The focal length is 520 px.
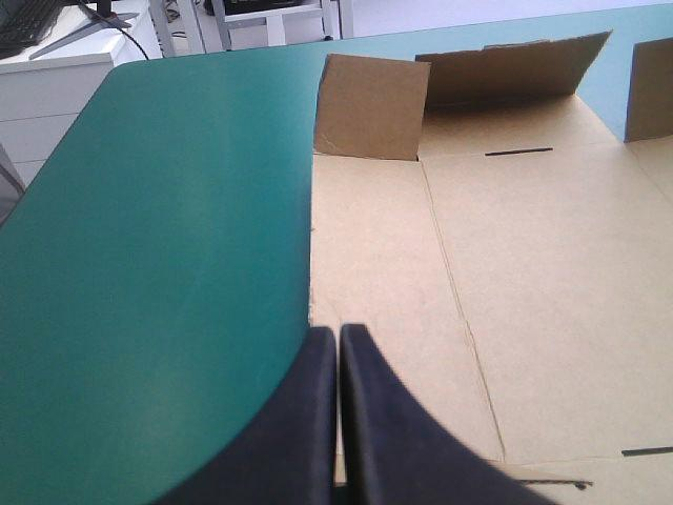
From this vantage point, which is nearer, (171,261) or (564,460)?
(564,460)

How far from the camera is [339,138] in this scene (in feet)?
1.583

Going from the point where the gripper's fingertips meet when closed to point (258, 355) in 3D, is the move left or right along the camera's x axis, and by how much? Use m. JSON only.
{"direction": "left", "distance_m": 0.050}

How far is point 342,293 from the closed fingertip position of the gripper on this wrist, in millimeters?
252

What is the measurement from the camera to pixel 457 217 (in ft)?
1.383

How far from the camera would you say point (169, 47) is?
6.172ft

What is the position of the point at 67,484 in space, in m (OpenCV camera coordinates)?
(-0.144, 0.140, 0.286)

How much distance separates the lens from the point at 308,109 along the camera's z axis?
58.2cm

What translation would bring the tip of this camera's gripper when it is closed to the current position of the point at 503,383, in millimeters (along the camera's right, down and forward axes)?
(98, 60, 186)

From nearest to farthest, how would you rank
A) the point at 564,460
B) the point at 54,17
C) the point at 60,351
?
the point at 564,460 < the point at 60,351 < the point at 54,17

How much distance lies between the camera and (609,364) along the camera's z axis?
30.9 cm

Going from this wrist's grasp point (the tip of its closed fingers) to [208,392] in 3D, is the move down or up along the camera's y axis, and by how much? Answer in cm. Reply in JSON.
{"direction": "down", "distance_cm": 7.1}

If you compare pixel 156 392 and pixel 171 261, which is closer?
pixel 156 392

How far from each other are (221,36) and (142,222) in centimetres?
233.0

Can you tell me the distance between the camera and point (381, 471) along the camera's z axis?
6.4 cm

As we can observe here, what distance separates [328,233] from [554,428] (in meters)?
0.213

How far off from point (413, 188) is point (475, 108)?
0.152 meters

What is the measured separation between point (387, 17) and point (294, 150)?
211.2cm

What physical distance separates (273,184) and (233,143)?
0.092 meters

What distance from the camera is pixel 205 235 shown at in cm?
43.4

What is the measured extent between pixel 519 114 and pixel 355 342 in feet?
1.599

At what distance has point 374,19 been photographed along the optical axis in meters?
2.416

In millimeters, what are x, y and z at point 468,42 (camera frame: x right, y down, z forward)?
(176, -239, 678)

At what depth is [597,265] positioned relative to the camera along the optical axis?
368 millimetres

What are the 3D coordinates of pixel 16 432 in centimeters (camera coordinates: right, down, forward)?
(-18.7, 12.3, 31.2)

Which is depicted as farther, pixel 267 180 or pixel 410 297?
pixel 267 180

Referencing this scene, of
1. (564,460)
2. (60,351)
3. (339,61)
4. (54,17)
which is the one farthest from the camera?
(54,17)
